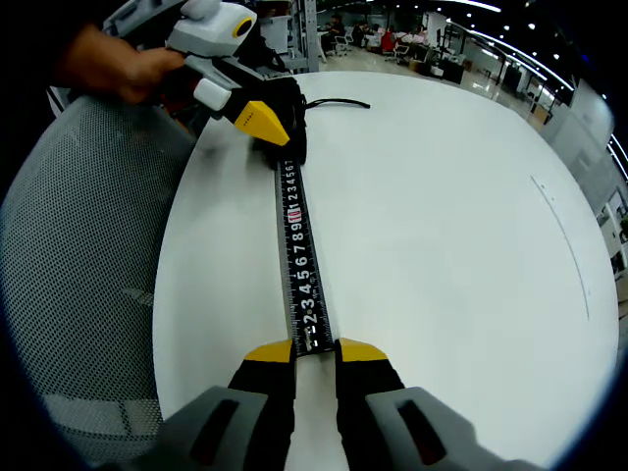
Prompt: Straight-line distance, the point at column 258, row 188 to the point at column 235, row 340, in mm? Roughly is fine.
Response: 141 millimetres

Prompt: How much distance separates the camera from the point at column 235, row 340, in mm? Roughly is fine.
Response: 129 millimetres

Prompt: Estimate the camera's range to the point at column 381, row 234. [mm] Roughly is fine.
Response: 167 millimetres

